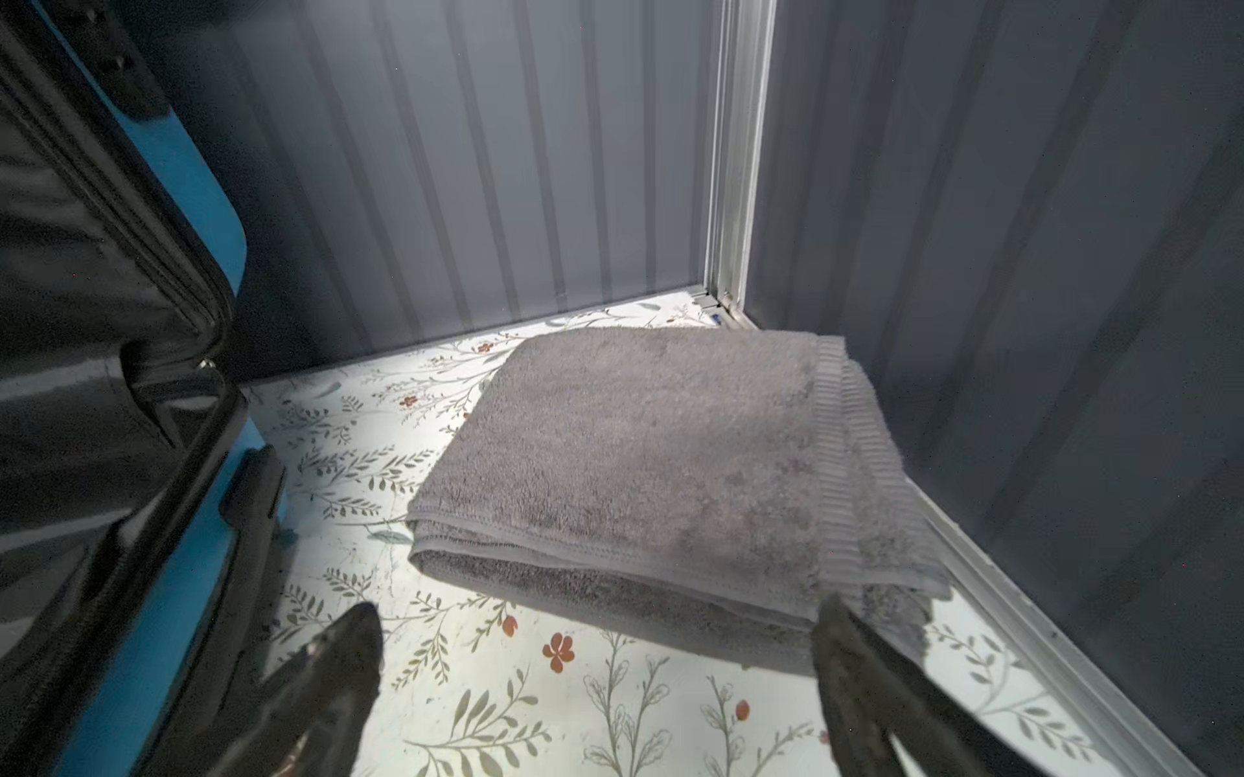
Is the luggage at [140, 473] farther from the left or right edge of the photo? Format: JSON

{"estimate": "right"}

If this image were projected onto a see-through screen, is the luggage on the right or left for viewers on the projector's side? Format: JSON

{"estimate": "left"}

